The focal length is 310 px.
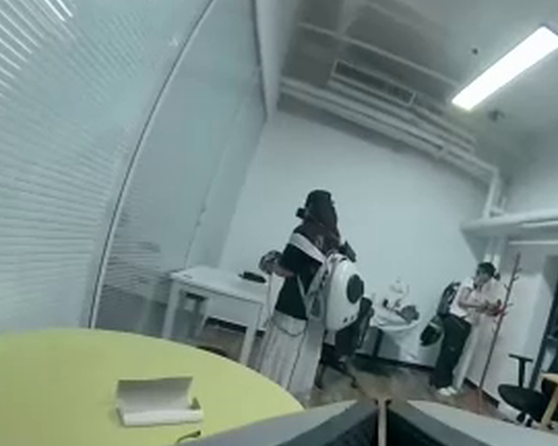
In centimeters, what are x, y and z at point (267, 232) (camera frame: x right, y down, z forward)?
(-12.7, 10.0, 348.5)

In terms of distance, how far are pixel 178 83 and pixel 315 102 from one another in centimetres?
227.3

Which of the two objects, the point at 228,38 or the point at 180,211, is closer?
the point at 228,38

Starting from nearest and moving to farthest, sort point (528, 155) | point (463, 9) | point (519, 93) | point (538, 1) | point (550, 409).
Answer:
point (550, 409)
point (538, 1)
point (463, 9)
point (519, 93)
point (528, 155)

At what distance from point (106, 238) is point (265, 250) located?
2348 mm

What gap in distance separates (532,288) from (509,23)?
2.61 m

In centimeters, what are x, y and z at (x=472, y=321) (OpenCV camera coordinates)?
(209.3, 110.2, 289.2)

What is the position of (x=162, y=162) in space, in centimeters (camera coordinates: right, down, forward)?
(-55.2, -28.4, 150.5)

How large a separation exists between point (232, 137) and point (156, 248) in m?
1.18

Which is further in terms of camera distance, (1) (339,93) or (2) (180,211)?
(1) (339,93)

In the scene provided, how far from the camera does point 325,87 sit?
3312mm

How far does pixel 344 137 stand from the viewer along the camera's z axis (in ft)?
11.72

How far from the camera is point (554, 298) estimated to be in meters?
2.34

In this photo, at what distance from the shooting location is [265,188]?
139.09 inches

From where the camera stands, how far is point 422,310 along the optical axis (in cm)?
332.4

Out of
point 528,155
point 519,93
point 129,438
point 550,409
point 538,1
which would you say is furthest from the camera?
point 528,155

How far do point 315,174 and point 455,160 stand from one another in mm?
1698

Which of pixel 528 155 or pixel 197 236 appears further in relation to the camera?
pixel 528 155

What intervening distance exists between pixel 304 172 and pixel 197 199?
1.64 m

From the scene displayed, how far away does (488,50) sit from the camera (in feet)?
7.33

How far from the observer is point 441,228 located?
3.43 meters

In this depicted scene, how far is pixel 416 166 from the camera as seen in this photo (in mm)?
3512

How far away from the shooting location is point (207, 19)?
4.377ft
